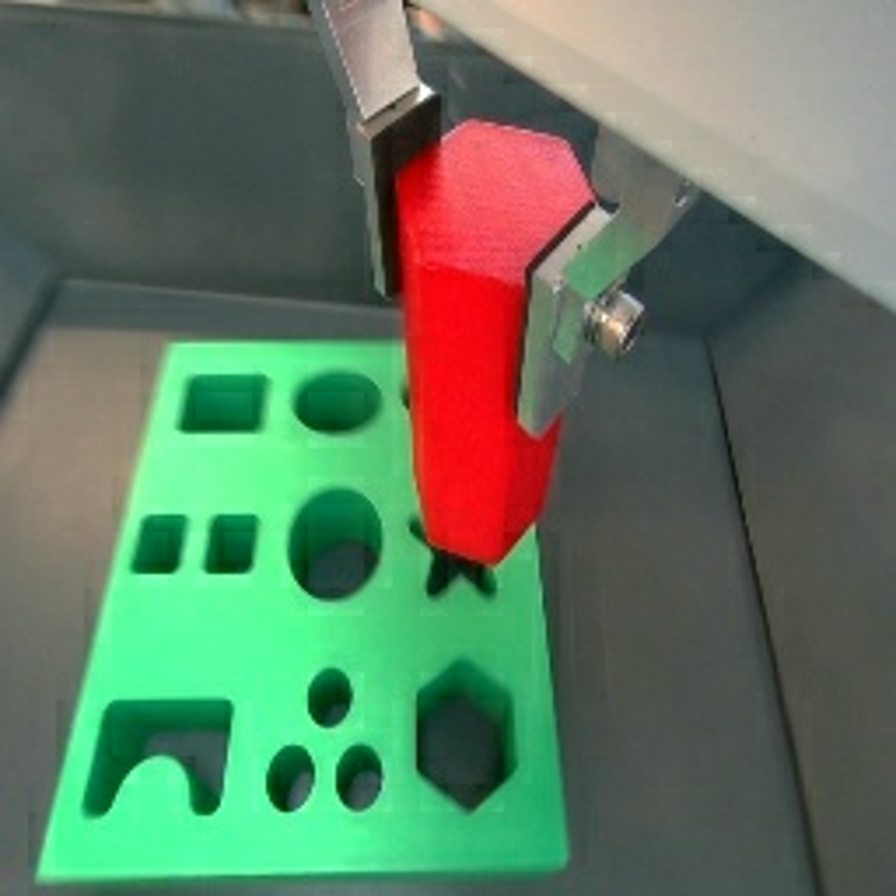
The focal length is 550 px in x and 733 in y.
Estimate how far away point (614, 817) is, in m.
0.29
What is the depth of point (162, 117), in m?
0.37
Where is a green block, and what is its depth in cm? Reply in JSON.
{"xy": [278, 687], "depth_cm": 26.3}
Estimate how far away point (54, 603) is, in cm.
32.5
